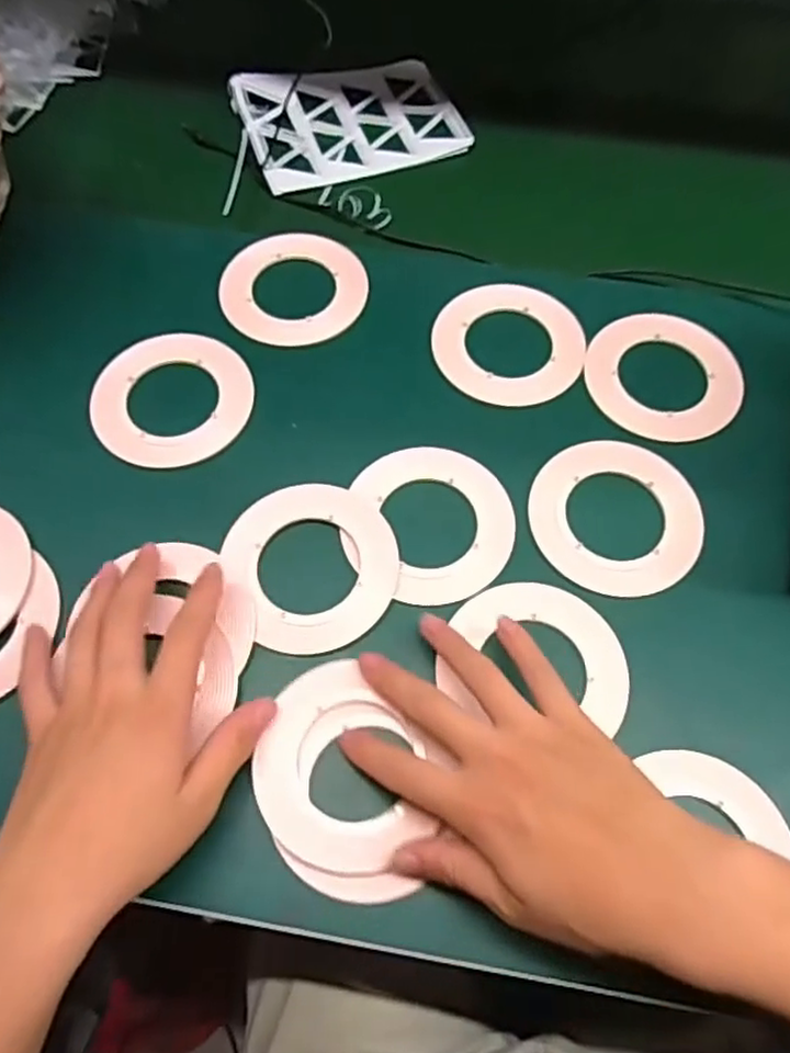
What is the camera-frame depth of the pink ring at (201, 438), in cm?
46.8
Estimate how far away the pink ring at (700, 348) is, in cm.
48.0
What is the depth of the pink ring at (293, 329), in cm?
51.1
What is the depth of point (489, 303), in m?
0.487
